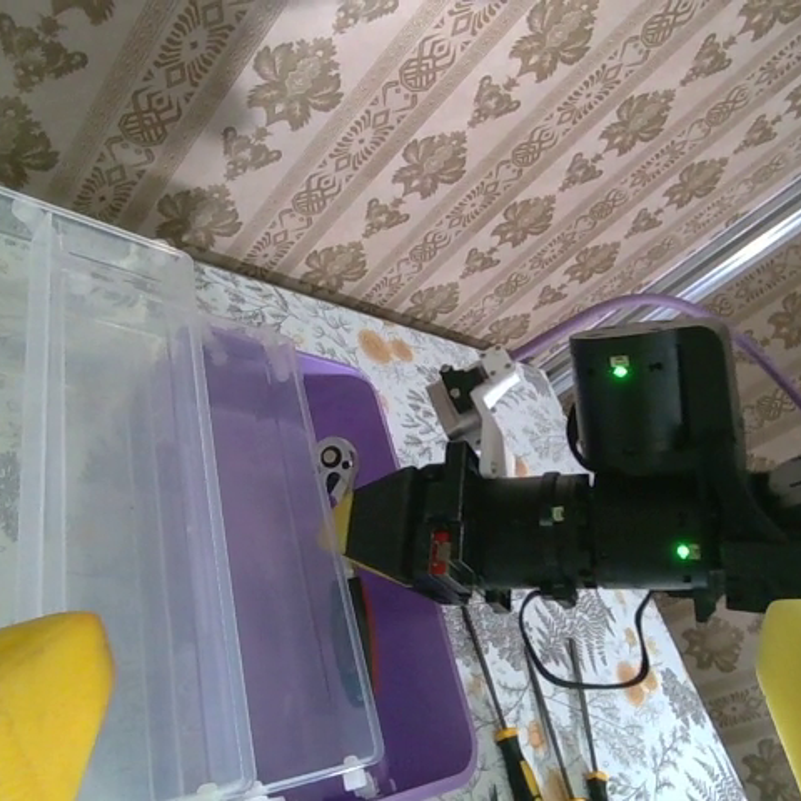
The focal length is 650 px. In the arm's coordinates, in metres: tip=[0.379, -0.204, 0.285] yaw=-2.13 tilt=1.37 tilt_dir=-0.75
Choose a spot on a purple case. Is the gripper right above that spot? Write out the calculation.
Purple case: pixel (416, 685)
Going straight down, the gripper lands: below the picture
Error right in the picture ≈ 0.180 m
Error up in the picture ≈ 0.121 m
Picture right, in the arm's axes = (cos(yaw), sin(yaw)) = (cos(-2.13), sin(-2.13)) = (-0.531, -0.848)
Picture up, in the arm's axes = (-sin(yaw), cos(yaw)) = (0.848, -0.531)
Move = error right × picture right + error up × picture up = 0.180 × (-0.531, -0.848) + 0.121 × (0.848, -0.531) = (0.007, -0.217) m
Goal = tip + move = (0.379, -0.204) + (0.007, -0.217) = (0.386, -0.421) m
Length of the move = √(0.007² + (-0.217)²) = 0.217 m
Lined up (within 0.02 m)? 0.217 ≥ 0.02, so no
